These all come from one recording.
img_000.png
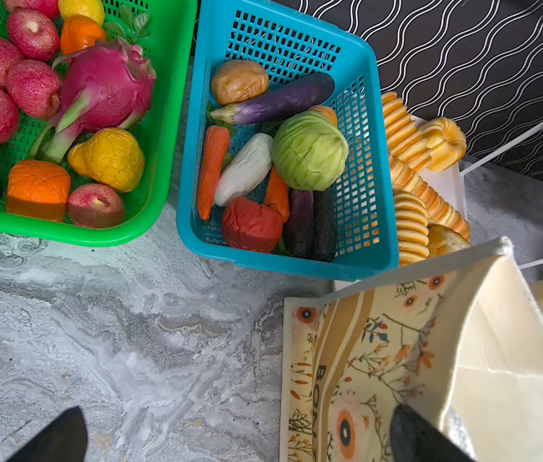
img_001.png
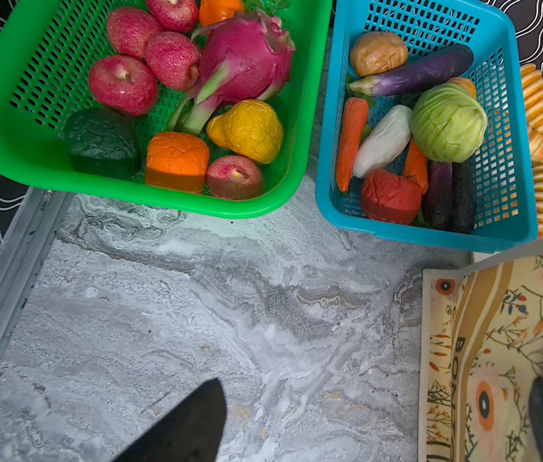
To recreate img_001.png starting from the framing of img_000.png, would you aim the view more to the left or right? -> left
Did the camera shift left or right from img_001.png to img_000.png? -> right
